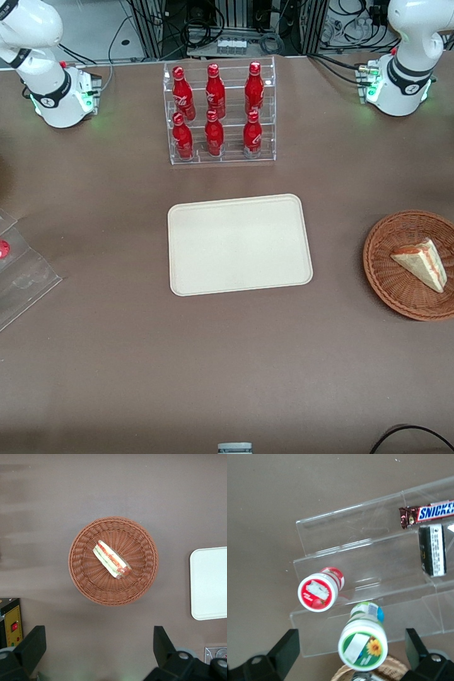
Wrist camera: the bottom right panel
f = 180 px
- What's the green gum seen at (363, 643)'s width in centimeters?
- The true width of the green gum seen at (363, 643) is 5.2 centimeters.
